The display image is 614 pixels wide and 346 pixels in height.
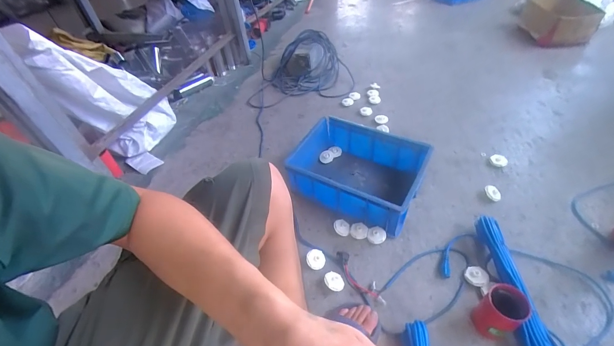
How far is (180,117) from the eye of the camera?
1486 mm

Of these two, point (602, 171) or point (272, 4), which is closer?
point (602, 171)

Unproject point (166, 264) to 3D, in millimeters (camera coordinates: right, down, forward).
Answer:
(-150, 98, 314)

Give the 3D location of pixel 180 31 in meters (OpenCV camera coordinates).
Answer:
(-0.812, -0.902, 1.885)

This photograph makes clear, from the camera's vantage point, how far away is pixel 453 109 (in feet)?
4.044

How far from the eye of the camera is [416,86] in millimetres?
1383

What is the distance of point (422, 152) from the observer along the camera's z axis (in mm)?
954

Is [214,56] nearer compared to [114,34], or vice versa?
[214,56]

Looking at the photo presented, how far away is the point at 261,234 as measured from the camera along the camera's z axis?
419 millimetres

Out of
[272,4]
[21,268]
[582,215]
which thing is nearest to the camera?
[21,268]

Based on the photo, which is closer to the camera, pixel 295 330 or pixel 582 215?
pixel 295 330

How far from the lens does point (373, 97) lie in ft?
4.695

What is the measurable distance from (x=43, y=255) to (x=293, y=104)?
4.223 feet

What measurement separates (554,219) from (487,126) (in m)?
0.455

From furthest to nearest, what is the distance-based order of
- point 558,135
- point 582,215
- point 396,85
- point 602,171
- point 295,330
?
point 396,85 > point 558,135 > point 602,171 > point 582,215 > point 295,330

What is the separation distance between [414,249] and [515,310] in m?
0.278

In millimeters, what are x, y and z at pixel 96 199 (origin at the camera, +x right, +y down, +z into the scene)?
(-206, 26, 287)

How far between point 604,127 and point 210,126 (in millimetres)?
1676

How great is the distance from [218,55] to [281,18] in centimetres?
105.7

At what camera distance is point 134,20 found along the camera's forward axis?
206.7cm

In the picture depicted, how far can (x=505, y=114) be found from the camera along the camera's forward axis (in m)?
1.260

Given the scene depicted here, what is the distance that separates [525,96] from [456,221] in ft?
2.756

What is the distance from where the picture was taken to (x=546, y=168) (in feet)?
3.515
